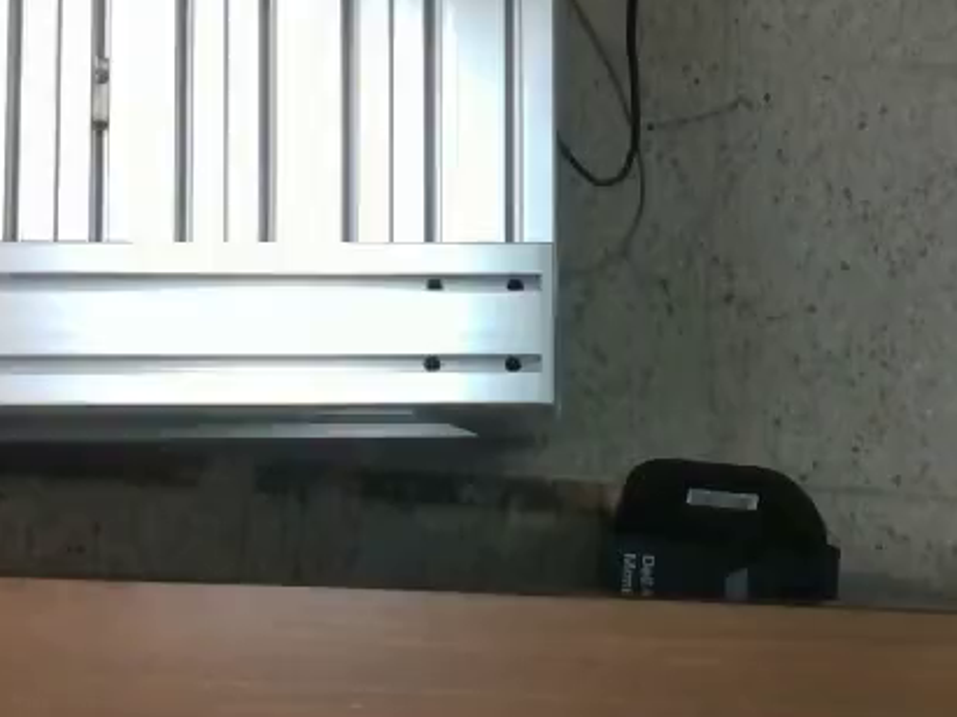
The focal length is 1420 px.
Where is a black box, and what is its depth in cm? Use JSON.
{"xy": [722, 536], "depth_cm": 87.6}
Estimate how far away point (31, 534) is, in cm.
126.8
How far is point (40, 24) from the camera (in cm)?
52.0
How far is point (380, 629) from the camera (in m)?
0.569
